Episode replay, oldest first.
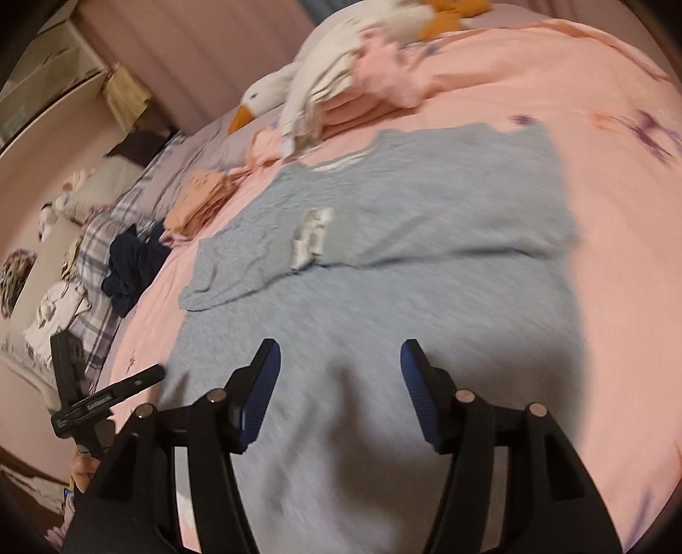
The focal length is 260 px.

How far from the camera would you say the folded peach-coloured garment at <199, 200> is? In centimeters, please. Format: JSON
{"estimate_cm": 47.7}

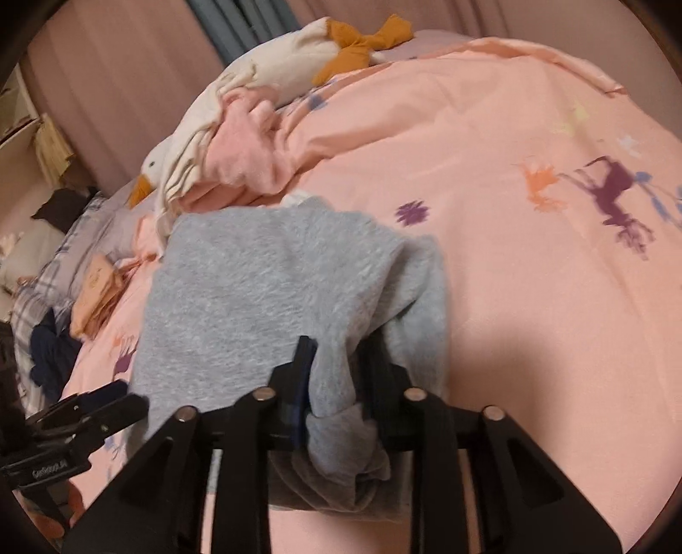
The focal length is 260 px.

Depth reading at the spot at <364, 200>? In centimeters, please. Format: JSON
{"estimate_cm": 22.8}

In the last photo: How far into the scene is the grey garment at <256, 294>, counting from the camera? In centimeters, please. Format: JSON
{"estimate_cm": 15.5}

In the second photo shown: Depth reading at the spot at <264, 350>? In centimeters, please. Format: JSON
{"estimate_cm": 13.3}

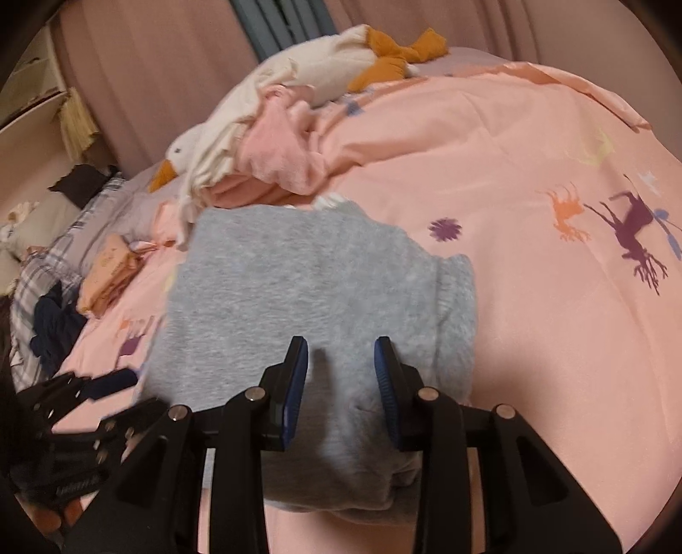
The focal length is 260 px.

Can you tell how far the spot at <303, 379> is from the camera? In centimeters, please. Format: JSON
{"estimate_cm": 9.8}

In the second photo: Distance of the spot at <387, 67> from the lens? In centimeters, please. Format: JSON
{"estimate_cm": 31.9}

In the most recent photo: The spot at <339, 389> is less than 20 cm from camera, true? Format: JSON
{"estimate": true}

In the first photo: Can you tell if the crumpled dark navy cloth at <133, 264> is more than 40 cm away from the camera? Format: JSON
{"estimate": true}

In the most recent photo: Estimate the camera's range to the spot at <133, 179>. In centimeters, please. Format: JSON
{"estimate_cm": 83.2}

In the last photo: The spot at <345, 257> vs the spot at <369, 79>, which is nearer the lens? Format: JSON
{"estimate": "spot at <345, 257>"}

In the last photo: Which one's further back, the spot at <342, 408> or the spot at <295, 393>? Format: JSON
{"estimate": "spot at <342, 408>"}

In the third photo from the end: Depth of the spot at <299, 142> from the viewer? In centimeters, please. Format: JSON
{"estimate_cm": 42.6}

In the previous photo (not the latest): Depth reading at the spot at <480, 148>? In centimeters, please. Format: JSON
{"estimate_cm": 21.9}

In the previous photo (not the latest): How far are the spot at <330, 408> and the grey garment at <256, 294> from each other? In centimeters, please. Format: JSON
{"estimate_cm": 9.5}

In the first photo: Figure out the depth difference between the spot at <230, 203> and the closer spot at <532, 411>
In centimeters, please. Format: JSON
{"estimate_cm": 44.1}

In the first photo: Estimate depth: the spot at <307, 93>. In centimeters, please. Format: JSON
{"estimate_cm": 34.0}

